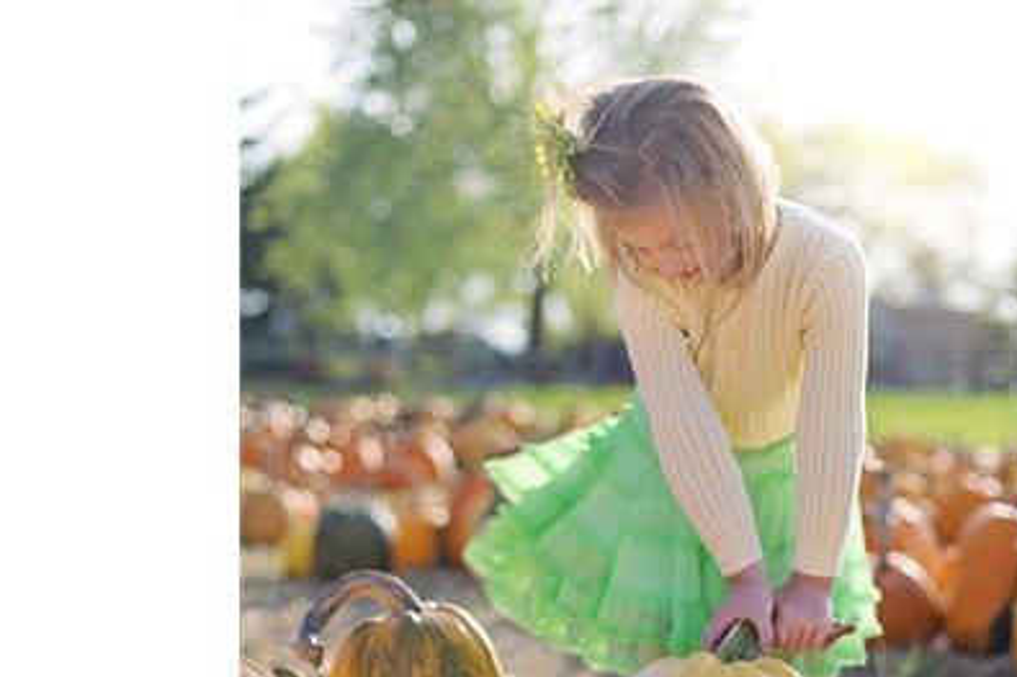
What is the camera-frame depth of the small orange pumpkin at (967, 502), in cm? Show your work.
Edge pixels: (936, 533), (996, 480)
Physical size across the view ≈ 27.2 cm
Size in the image = √((996 - 936)² + (533 - 480)²) = 80 px
Focal length ≈ 2020 px
Distance = focal length × physical size / size in the image = 2020 × 27.2 / 80 = 686.8 cm
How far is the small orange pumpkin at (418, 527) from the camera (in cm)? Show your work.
Edge pixels: (421, 493), (421, 570)
Physical size across the view ≈ 28.8 cm
Size in the image = 570 - 493 = 77 px
Distance = focal length × physical size / size in the image = 2020 × 28.8 / 77 = 755.5 cm
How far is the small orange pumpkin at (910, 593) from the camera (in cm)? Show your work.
Edge pixels: (900, 551), (900, 647)
Physical size across the view ≈ 26.2 cm
Size in the image = 647 - 551 = 96 px
Distance = focal length × physical size / size in the image = 2020 × 26.2 / 96 = 551.3 cm
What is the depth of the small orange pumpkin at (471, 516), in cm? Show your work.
Edge pixels: (483, 472), (445, 558)
Physical size across the view ≈ 35.0 cm
Size in the image = √((483 - 445)² + (558 - 472)²) = 94 px
Distance = focal length × physical size / size in the image = 2020 × 35.0 / 94 = 752.1 cm
